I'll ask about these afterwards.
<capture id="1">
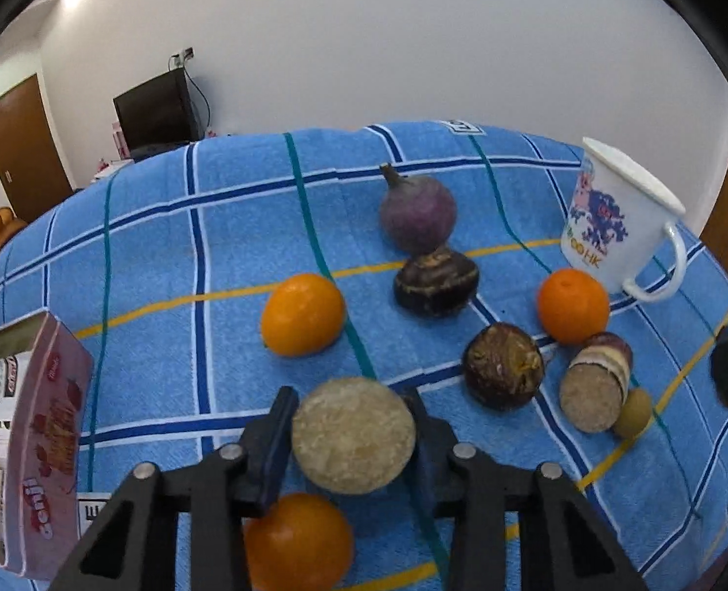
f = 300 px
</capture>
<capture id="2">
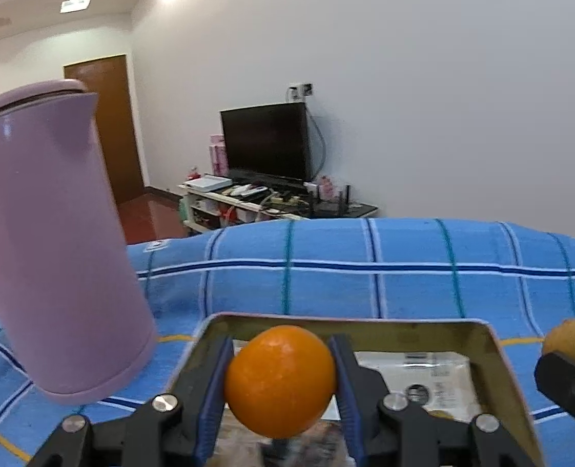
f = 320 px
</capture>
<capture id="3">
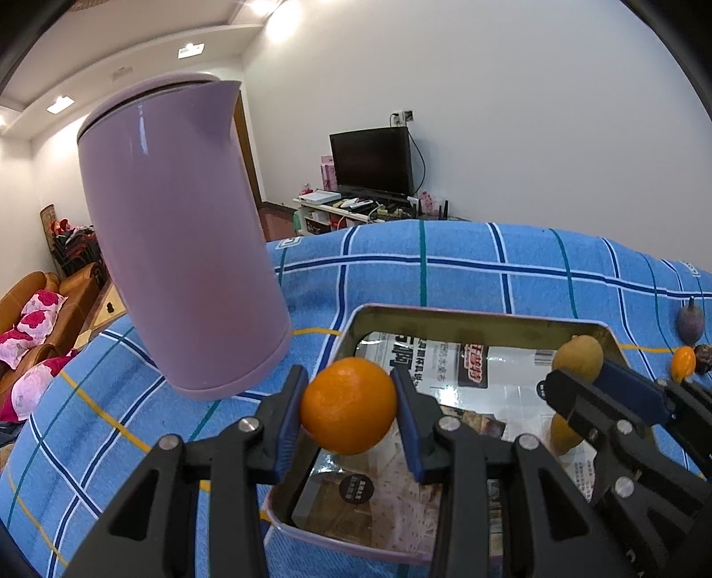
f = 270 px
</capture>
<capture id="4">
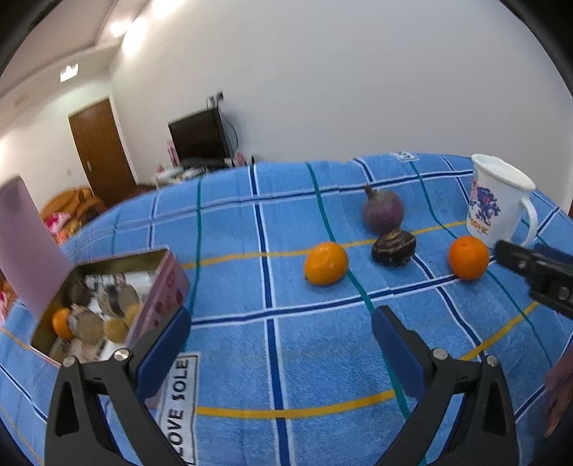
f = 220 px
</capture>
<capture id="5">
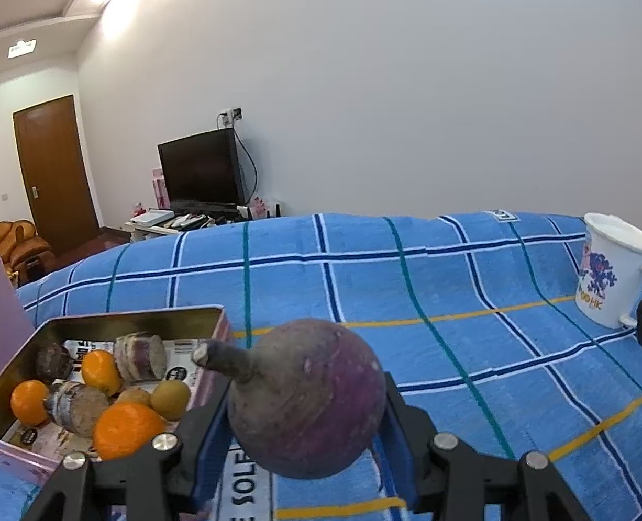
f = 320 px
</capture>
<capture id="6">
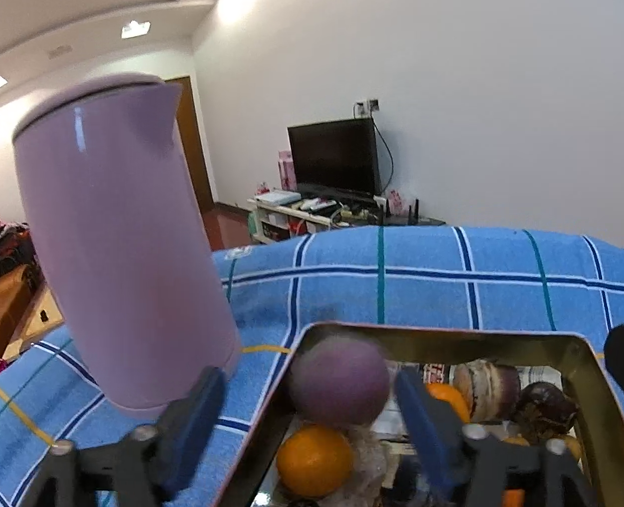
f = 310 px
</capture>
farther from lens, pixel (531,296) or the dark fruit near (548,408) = Pixel (531,296).
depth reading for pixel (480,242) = 26.1 cm.
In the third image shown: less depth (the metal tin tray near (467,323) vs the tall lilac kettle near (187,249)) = The tall lilac kettle.
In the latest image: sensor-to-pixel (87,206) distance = 13.4 cm.
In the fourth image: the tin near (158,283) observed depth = 16.7 cm.
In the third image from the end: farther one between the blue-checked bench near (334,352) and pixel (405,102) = Pixel (405,102).
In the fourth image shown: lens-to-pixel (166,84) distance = 161.5 cm.
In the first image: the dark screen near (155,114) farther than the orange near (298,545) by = 109.8 cm.
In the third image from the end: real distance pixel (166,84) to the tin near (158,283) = 251.2 cm.
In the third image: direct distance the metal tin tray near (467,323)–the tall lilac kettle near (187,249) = 19.1 cm.
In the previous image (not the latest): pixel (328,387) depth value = 8.4 cm.
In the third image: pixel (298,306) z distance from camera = 27.9 cm.
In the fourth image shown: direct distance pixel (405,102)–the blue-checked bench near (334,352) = 117.7 cm.
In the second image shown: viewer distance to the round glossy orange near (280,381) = 8.7 cm.
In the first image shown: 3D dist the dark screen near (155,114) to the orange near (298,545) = 194.0 cm.
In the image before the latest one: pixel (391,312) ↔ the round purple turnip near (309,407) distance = 21.6 cm.
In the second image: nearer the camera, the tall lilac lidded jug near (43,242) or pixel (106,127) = The tall lilac lidded jug near (43,242).
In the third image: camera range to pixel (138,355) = 21.8 cm.
